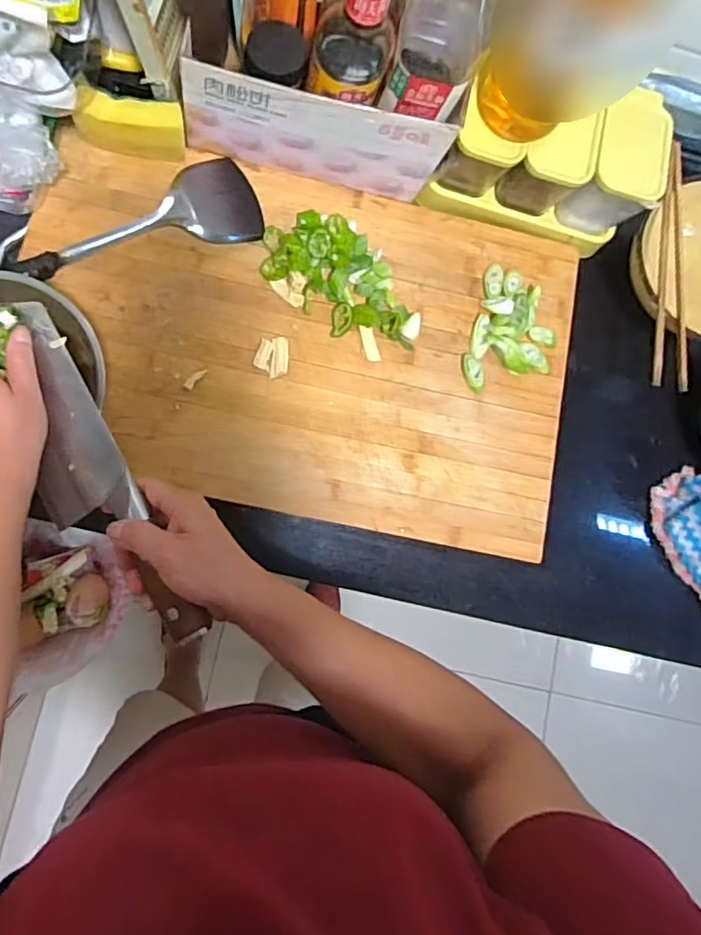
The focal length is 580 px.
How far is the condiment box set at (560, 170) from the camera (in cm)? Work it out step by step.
Edge pixels: (419, 193), (664, 192)
True size ≈ 24.8 cm
Size in the image = sqrt((664 - 419)^2 + (193 - 192)^2) = 245 px
Depth = focal length * true size / size in the image = 580 * 24.8 / 245 = 58.7 cm
